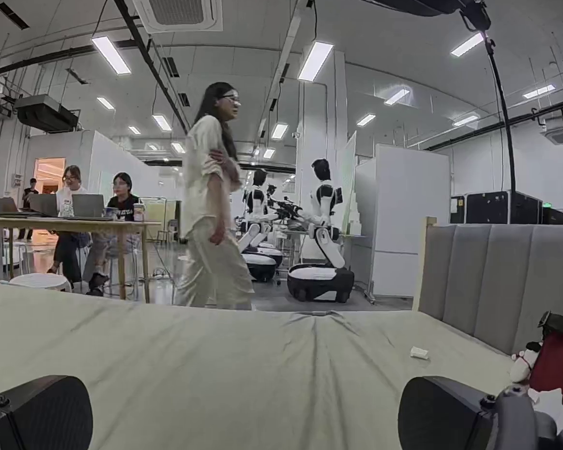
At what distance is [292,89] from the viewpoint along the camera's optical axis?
690.2cm

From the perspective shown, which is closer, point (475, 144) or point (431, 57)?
point (431, 57)

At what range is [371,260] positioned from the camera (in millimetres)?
3035

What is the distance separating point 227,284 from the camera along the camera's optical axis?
1.390 metres

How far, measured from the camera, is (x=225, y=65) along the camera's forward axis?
6398mm

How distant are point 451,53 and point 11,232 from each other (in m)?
8.493

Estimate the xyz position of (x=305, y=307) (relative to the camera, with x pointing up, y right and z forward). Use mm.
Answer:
(-803, 242, 2602)

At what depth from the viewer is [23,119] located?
4354 millimetres

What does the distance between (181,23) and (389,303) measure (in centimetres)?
413.1

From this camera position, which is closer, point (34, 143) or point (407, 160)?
point (407, 160)

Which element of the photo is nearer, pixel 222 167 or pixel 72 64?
pixel 222 167

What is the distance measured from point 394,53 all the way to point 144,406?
24.346ft

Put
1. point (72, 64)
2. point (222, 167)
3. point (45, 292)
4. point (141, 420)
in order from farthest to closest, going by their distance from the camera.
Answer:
1. point (72, 64)
2. point (222, 167)
3. point (45, 292)
4. point (141, 420)

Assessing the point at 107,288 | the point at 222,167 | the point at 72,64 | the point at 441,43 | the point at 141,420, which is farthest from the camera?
the point at 72,64

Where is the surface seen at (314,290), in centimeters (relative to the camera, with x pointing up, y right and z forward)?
(-66.7, 35.1, 276.6)

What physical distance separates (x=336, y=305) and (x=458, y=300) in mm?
2037

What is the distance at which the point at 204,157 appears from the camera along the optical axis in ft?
4.303

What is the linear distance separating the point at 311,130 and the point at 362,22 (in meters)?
2.687

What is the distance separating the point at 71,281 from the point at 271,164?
7532mm

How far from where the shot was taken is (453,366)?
52.2 centimetres

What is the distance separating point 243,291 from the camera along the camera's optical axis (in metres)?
1.424

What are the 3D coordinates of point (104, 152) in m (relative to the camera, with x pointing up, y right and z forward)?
(2.085, -4.759, 6.316)

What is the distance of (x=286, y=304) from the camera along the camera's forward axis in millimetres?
2696
